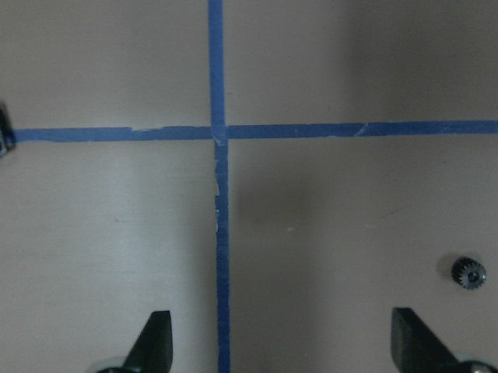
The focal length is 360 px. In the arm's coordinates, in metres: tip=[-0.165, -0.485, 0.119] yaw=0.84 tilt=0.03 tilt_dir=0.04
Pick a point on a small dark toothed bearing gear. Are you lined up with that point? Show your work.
Small dark toothed bearing gear: at (469, 273)
Going straight down, the gripper lands at: (265, 242)
Error right in the picture ≈ 0.156 m
Error up in the picture ≈ -0.027 m
Picture right, in the arm's axes = (cos(yaw), sin(yaw)) = (cos(0.84), sin(0.84)) = (0.667, 0.745)
Picture up, in the arm's axes = (-sin(yaw), cos(yaw)) = (-0.745, 0.667)
Move = error right × picture right + error up × picture up = 0.156 × (0.667, 0.745) + (-0.027) × (-0.745, 0.667) = (0.124, 0.098) m
Goal = tip + move = (-0.165, -0.485) + (0.124, 0.098) = (-0.041, -0.387) m
Distance to move = √(0.124² + 0.098²) = 0.158 m
Lined up (within 0.02 m)? 0.158 ≥ 0.02, so no
